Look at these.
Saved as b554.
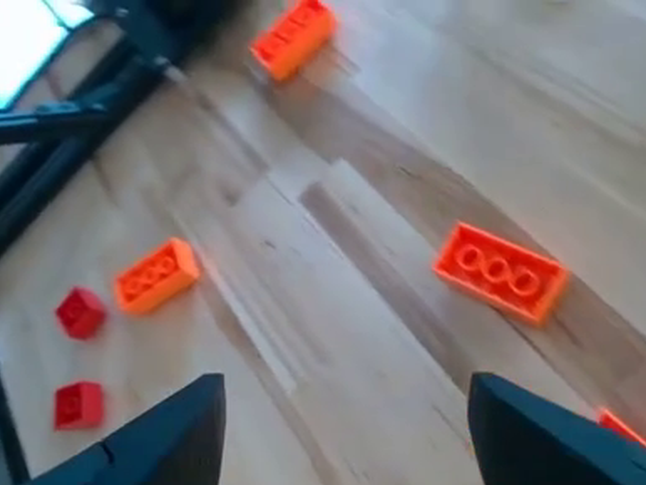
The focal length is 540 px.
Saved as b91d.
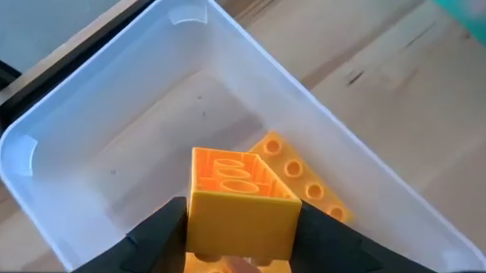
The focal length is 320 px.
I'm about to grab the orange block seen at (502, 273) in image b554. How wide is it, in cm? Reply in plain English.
The orange block seen at (502, 273) in image b554: about 3.6 cm.
